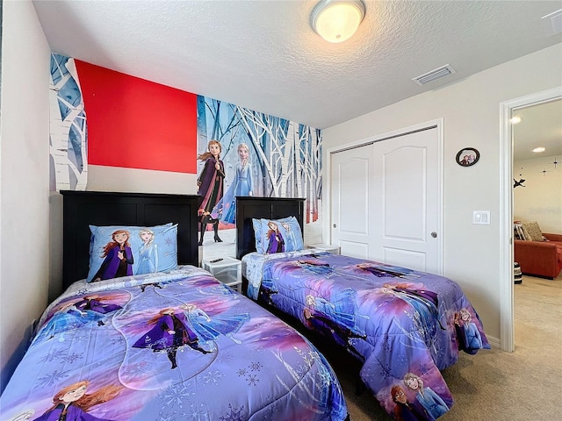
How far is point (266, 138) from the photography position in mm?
3078

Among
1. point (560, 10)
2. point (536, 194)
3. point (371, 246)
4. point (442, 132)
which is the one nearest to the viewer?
point (560, 10)

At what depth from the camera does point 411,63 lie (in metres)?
2.02

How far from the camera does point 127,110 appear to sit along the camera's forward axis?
2178 mm

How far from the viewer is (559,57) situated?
1.80m

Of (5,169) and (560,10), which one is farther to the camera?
(560,10)

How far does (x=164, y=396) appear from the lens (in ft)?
2.30

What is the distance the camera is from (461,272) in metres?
2.30

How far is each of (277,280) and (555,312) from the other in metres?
3.20

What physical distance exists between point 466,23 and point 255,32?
140 centimetres

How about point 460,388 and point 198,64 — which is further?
point 198,64

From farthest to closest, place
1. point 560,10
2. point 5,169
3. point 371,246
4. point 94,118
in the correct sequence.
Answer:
1. point 371,246
2. point 94,118
3. point 560,10
4. point 5,169

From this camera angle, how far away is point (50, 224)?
1.83 m

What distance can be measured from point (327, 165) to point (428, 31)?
2.08m

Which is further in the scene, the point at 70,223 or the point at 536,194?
the point at 536,194

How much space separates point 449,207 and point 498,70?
1226mm

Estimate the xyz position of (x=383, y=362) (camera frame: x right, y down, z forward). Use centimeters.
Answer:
(56, 84, 133)

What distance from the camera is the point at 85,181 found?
2.00 m

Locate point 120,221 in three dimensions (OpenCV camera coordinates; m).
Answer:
(-1.37, 0.09, 2.07)

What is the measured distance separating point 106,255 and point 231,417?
155cm

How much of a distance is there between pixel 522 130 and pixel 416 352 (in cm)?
425

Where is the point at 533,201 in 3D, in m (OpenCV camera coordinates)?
(5.68, -0.21, 5.46)

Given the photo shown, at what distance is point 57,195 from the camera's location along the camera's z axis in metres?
1.88
